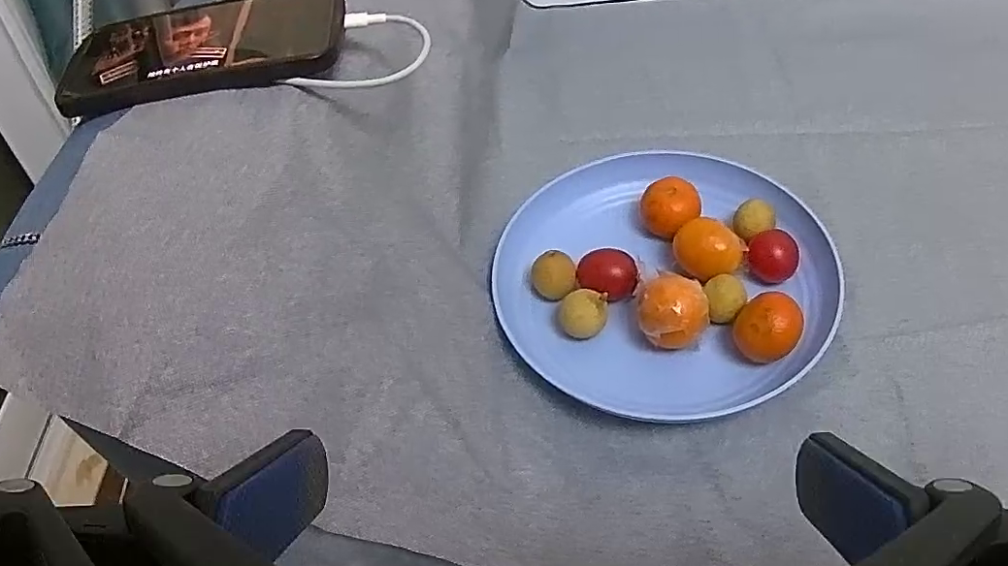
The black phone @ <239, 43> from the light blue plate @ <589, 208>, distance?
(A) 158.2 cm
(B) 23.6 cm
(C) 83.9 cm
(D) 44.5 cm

B

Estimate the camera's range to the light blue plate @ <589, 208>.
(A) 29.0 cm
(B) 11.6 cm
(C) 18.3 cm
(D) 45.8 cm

D

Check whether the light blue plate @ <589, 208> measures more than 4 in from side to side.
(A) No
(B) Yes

B

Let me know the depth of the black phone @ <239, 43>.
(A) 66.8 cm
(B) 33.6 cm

B

